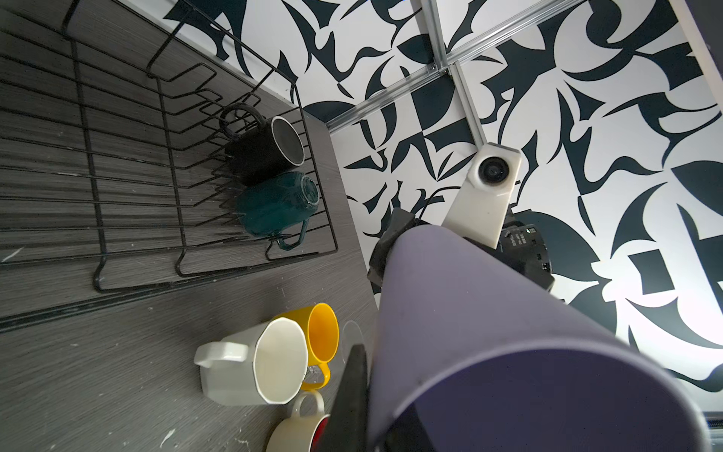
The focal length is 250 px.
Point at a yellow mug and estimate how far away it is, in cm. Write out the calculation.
Pixel: (305, 316)
Opposite edges: (301, 308), (329, 379)
Size in the image = √((329 - 301)² + (379 - 308)²) = 76 px
Actual size ≈ 11.6 cm
Depth = focal length · actual size / size in the image = 250 · 11.6 / 76 = 38.2 cm
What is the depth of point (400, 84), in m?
0.857
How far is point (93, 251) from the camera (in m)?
0.250
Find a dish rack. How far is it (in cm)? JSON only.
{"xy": [119, 185], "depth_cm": 28.6}
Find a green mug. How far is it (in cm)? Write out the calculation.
Pixel: (279, 203)
Opposite edges: (261, 237), (292, 171)
Size in the image = √((292 - 261)² + (237 - 171)²) = 73 px
Actual size ≈ 11.6 cm
Depth = focal length · actual size / size in the image = 250 · 11.6 / 73 = 39.7 cm
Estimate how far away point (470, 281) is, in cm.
8.8
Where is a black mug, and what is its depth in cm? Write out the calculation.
Pixel: (267, 151)
Opposite edges: (224, 150), (293, 127)
Size in the image = √((293 - 224)² + (150 - 127)²) = 73 px
Actual size ≈ 11.6 cm
Depth = focal length · actual size / size in the image = 250 · 11.6 / 73 = 39.7 cm
